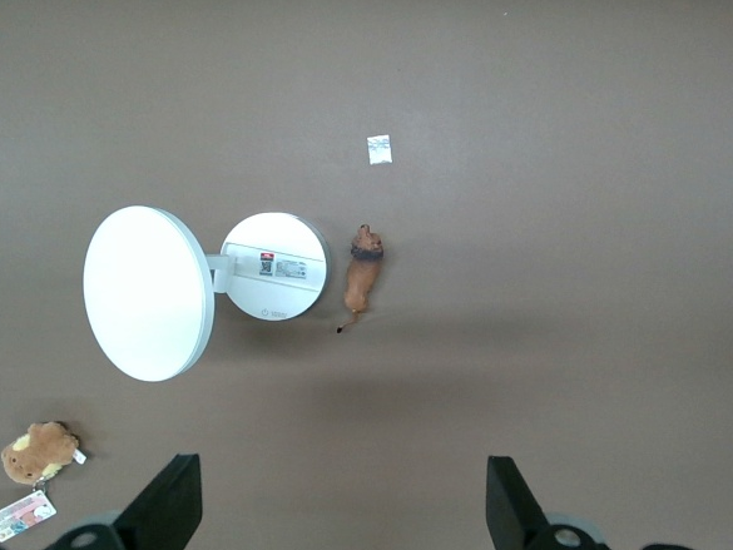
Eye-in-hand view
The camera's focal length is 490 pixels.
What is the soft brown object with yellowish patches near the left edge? It is a small plush toy with a tag attached.
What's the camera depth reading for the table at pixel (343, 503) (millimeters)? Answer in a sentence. Along the camera's viewing axis, the table at pixel (343, 503) is 589 mm out.
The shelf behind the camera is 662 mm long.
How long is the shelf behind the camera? The shelf behind the camera is 662 mm long.
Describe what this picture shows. A plain grey-brown surface seen from above holds a white device with two round discs, a small brown animal figurine, a small whitish square and a brown plush toy with a tag, with dark gripper fingers at the bottom edge.
